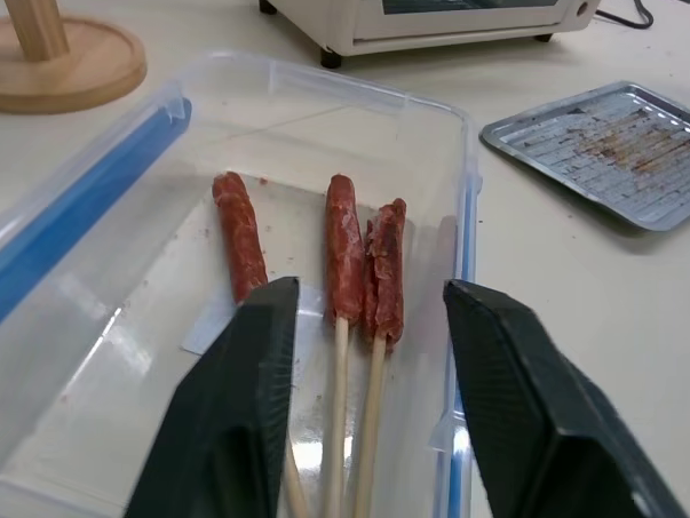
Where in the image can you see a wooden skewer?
(335, 422)
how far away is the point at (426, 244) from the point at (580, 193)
Approximately 114 millimetres.
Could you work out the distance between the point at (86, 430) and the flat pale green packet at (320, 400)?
I don't see a flat pale green packet.
